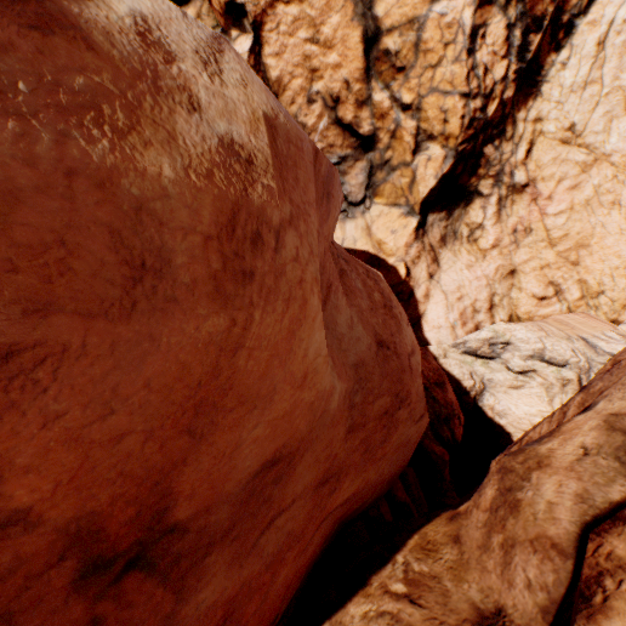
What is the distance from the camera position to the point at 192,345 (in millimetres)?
2176

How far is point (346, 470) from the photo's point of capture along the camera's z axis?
5.36 meters

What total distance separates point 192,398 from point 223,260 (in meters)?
0.89

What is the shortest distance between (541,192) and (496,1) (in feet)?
28.5

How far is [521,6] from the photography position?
58.0ft

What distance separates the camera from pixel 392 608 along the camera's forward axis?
504 cm

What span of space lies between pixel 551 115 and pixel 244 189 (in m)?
23.1

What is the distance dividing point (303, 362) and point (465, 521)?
4.60 metres

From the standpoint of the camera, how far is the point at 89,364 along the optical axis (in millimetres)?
1681

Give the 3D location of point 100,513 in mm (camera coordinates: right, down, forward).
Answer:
(-1308, 1231, 2244)

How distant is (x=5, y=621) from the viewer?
6.77ft

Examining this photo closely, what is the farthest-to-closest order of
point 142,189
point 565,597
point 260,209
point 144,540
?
point 565,597, point 144,540, point 260,209, point 142,189

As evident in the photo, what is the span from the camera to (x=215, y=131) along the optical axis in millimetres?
2523

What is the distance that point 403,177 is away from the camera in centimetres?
2081

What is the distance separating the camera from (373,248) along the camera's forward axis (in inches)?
864

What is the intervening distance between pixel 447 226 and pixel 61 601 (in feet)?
74.7

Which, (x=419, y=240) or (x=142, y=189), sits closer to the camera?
(x=142, y=189)

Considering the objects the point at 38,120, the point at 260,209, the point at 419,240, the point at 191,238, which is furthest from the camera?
the point at 419,240

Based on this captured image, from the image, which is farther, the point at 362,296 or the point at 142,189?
the point at 362,296

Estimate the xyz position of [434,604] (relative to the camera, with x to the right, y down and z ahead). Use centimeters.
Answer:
(158, 383, 507)

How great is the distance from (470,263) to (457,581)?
18.8 m

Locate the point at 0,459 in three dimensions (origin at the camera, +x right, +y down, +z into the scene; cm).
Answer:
(-134, 63, 154)
